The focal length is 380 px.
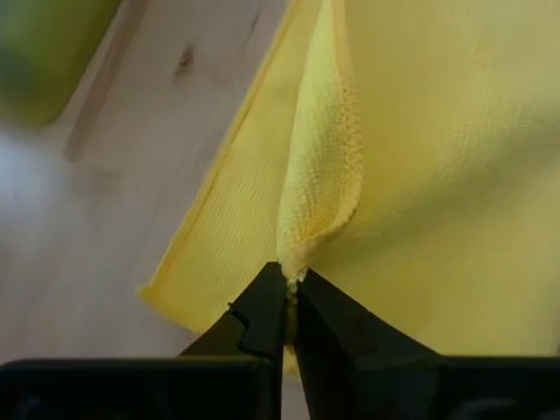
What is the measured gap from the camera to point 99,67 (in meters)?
0.193

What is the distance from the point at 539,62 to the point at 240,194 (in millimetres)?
133

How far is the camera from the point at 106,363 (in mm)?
34

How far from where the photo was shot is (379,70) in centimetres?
17.2

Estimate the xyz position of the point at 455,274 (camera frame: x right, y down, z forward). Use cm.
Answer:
(6.6, 2.4, 14.7)

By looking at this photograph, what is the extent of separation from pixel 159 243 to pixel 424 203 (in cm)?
11.3

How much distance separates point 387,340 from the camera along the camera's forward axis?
0.211ft

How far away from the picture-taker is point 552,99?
0.503ft

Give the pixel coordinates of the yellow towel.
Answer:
[301,252]

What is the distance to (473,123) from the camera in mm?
155

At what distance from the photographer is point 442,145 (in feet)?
0.509

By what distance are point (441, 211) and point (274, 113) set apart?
83mm

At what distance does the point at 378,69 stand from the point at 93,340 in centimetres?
17.4

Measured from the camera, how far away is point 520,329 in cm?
14.0

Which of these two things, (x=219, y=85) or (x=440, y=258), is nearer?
(x=440, y=258)

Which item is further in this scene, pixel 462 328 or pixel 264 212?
pixel 264 212

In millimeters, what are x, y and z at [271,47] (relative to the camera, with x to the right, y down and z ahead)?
(-5, -79, 184)
